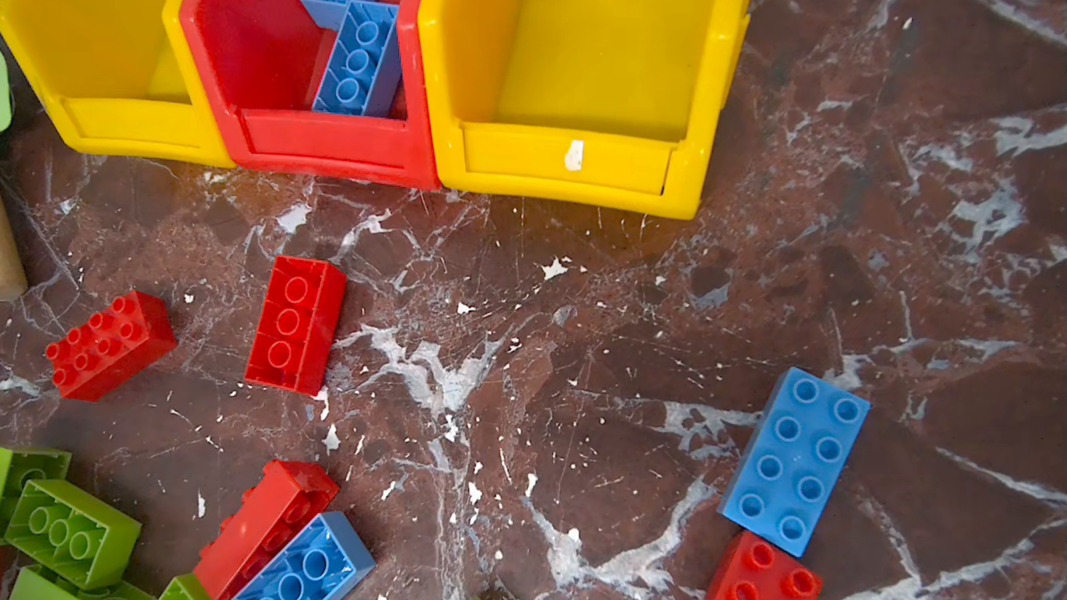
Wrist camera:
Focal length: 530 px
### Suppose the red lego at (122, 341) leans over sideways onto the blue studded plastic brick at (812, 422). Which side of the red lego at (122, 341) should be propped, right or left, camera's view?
right

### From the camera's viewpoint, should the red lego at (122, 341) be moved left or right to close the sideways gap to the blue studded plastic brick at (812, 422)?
right

